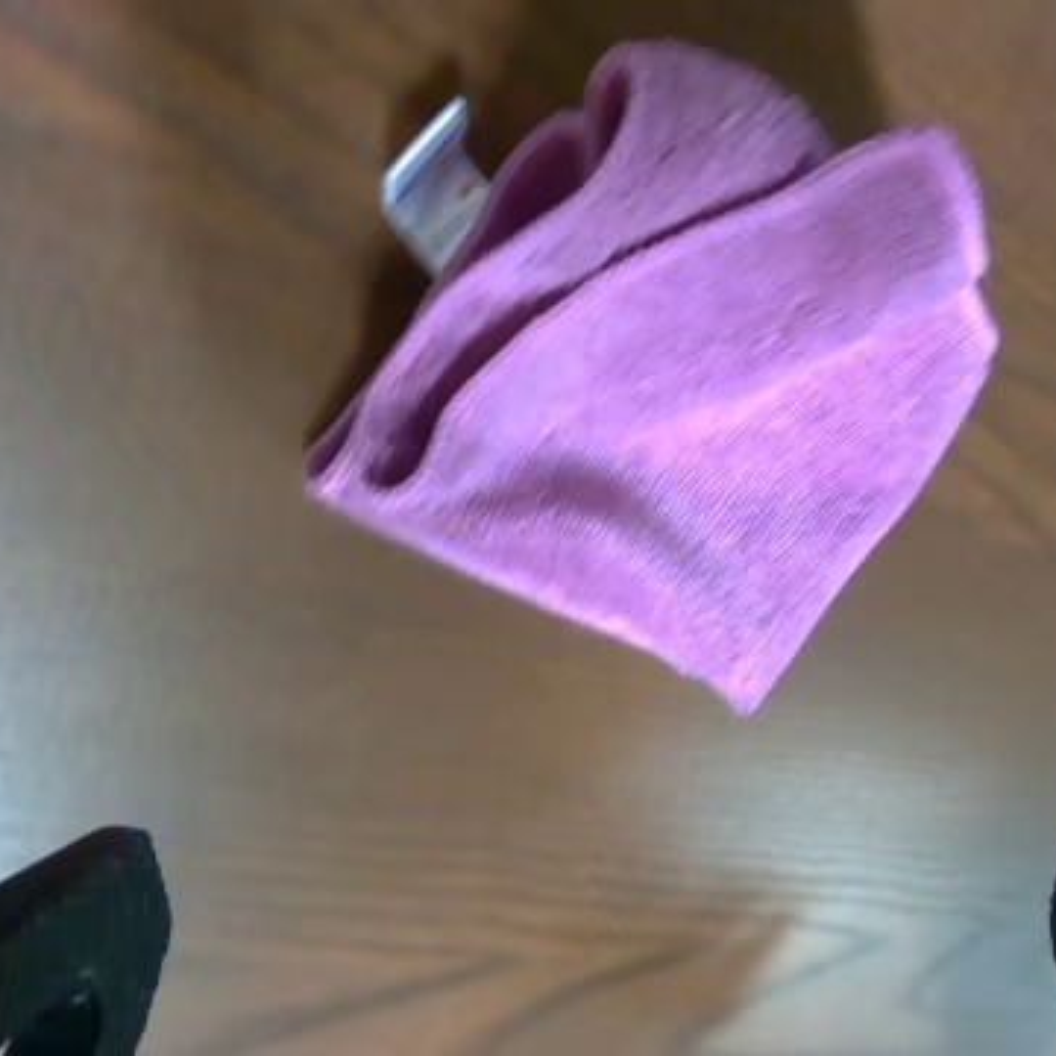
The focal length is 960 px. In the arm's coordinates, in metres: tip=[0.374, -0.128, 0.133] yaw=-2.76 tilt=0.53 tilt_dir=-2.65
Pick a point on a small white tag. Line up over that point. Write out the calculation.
Small white tag: at (438, 189)
Going straight down, the gripper lands at: (257, 460)
Offset right in the picture ≈ 0.045 m
Offset up in the picture ≈ 0.055 m
Picture right, in the arm's axes = (cos(yaw), sin(yaw)) = (cos(-2.76), sin(-2.76)) = (-0.928, -0.372)
Picture up, in the arm's axes = (-sin(yaw), cos(yaw)) = (0.372, -0.928)
Move = offset right * picture right + offset up * picture up = 0.045 * (-0.928, -0.372) + 0.055 * (0.372, -0.928) = (-0.021, -0.068) m
Goal = tip + move = (0.374, -0.128) + (-0.021, -0.068) = (0.353, -0.196) m
Distance to move = sqrt((-0.021)^2 + (-0.068)^2) = 0.071 m
Lined up before moving (within 0.02 m)? 0.071 >= 0.02, so no
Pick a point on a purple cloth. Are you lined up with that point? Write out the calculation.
Purple cloth: at (646, 429)
Going straight down, the gripper lands at: (257, 460)
Offset right in the picture ≈ 0.082 m
Offset up in the picture ≈ 0.004 m
Picture right, in the arm's axes = (cos(yaw), sin(yaw)) = (cos(-2.76), sin(-2.76)) = (-0.928, -0.372)
Picture up, in the arm's axes = (-sin(yaw), cos(yaw)) = (0.372, -0.928)
Move = offset right * picture right + offset up * picture up = 0.082 * (-0.928, -0.372) + 0.004 * (0.372, -0.928) = (-0.075, -0.034) m
Goal = tip + move = (0.374, -0.128) + (-0.075, -0.034) = (0.299, -0.162) m
Distance to move = sqrt((-0.075)^2 + (-0.034)^2) = 0.082 m
Lined up (within 0.02 m)? 0.082 >= 0.02, so no
